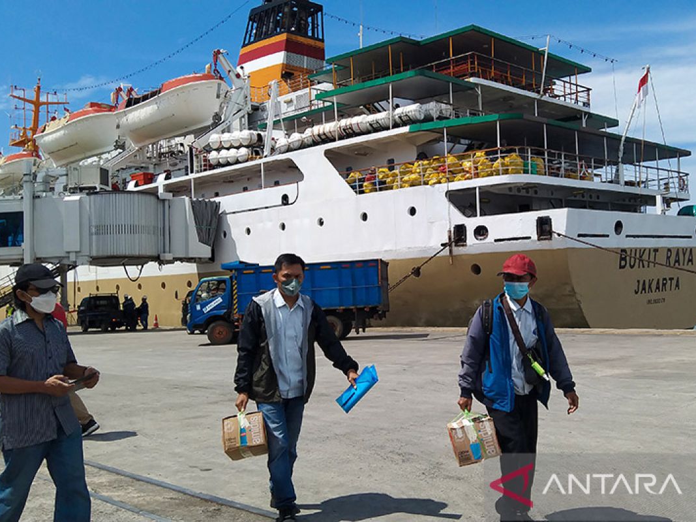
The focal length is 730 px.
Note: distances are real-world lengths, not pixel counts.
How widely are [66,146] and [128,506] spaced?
32.3 metres

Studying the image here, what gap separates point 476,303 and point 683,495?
1518cm

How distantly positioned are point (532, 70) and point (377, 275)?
10.6 meters

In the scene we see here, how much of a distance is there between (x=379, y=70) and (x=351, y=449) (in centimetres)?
2065

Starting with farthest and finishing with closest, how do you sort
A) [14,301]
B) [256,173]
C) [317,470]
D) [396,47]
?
[256,173] > [396,47] > [317,470] > [14,301]

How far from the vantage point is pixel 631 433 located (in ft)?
22.1

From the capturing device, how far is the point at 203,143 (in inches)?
1145

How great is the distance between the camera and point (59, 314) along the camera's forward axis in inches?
300

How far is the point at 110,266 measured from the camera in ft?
103

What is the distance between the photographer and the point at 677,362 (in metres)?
11.5

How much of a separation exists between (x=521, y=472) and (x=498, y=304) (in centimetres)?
101

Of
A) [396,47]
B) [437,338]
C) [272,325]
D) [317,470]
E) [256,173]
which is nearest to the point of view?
[272,325]

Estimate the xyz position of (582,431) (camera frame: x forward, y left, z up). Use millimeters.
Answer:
(6889, -2218, -1616)

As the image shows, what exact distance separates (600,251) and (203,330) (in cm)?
1114

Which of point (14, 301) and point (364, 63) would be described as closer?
point (14, 301)

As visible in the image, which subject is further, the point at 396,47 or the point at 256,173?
the point at 256,173

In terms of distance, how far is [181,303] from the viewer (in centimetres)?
3093

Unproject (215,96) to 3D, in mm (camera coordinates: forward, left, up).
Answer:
(30100, 5417, 6741)

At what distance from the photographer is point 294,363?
4.92m

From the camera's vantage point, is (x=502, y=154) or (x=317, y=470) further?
(x=502, y=154)

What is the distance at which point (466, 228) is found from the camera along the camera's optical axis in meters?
19.7

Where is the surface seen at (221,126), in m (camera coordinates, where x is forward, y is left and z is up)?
(29.56, 5.08, 5.39)

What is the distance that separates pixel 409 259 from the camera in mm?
20871
